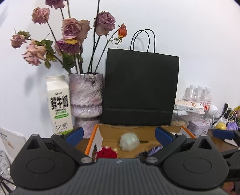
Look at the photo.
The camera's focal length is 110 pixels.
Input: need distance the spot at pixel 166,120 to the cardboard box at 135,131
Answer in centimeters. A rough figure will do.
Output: 12 cm
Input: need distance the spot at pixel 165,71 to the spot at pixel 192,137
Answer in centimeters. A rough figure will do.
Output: 24 cm
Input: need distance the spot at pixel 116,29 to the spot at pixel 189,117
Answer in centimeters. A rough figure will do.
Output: 49 cm
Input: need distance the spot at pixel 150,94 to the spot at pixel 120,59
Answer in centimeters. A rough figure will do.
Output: 16 cm
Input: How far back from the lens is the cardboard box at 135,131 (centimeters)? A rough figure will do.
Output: 38 cm
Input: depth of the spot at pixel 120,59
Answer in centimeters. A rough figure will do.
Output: 34 cm
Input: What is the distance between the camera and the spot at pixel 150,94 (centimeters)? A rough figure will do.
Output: 37 cm
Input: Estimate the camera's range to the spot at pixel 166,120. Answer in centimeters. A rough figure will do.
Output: 39 cm
